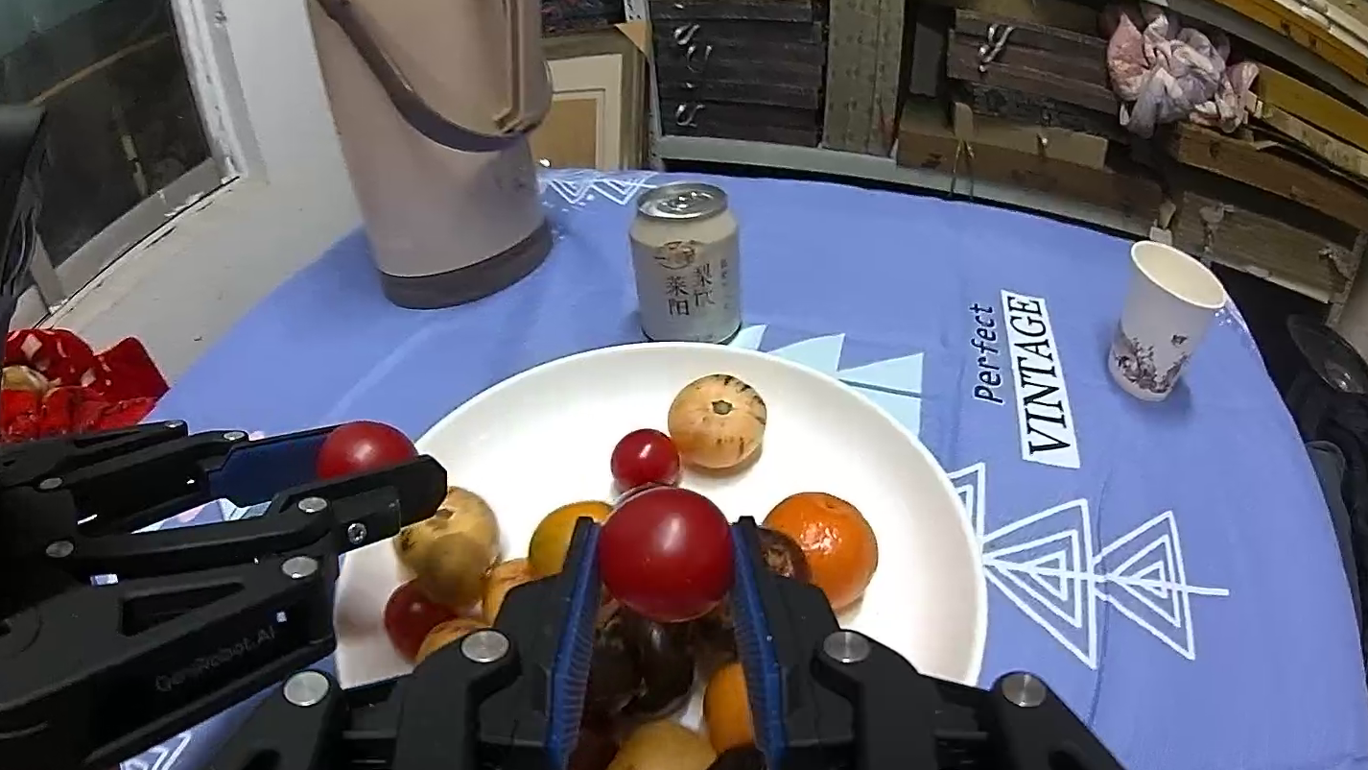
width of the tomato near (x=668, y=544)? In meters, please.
The width of the tomato near (x=668, y=544) is 0.025 meters.
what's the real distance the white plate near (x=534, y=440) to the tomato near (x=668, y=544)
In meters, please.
The tomato near (x=668, y=544) lies at a distance from the white plate near (x=534, y=440) of about 0.200 meters.
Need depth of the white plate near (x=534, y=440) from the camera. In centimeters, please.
In camera coordinates, the white plate near (x=534, y=440) has a depth of 29.4 centimeters.
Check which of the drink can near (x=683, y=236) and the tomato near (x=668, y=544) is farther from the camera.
When the drink can near (x=683, y=236) and the tomato near (x=668, y=544) are compared by camera distance, the farther is the drink can.
